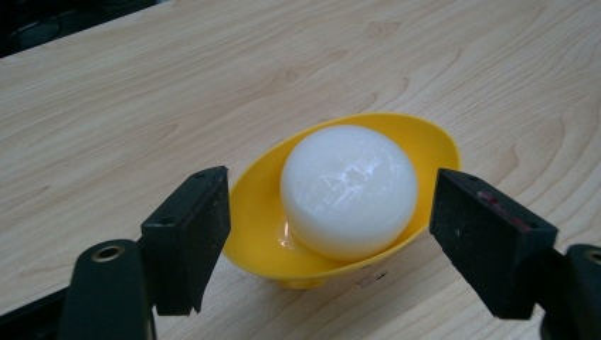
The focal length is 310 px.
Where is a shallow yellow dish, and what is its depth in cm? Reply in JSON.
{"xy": [264, 250], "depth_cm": 15.5}
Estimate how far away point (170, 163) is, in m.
0.225
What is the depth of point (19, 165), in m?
0.229
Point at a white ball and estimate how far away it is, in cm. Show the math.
Pixel: (349, 180)
Endpoints: (281, 192), (416, 192)
Size in the image = 416 - 281 = 135 px
Actual size ≈ 6.2 cm
Depth = focal length * actual size / size in the image = 310 * 6.2 / 135 = 14.2 cm
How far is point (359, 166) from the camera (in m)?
0.141
